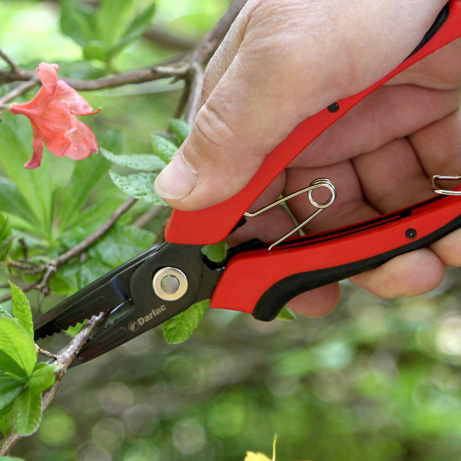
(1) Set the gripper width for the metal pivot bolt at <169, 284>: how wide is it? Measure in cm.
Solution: 1.2 centimetres
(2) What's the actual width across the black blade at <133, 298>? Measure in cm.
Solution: 2.3 centimetres
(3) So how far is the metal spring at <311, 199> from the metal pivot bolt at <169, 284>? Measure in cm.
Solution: 5.7 centimetres
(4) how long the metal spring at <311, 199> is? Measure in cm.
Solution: 3.2 centimetres
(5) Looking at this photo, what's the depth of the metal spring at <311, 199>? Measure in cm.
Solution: 24.0 centimetres
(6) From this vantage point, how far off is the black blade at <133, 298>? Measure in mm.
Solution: 236 millimetres
